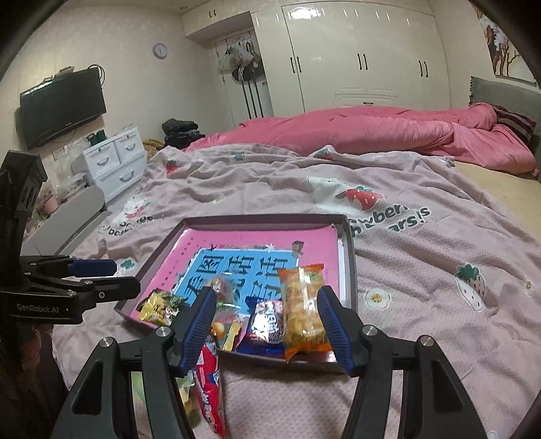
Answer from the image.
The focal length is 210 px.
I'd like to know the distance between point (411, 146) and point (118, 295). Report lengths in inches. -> 34.4
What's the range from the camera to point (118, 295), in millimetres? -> 127
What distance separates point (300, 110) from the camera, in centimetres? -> 221.3
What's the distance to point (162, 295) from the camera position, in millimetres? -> 244
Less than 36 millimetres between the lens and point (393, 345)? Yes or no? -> no
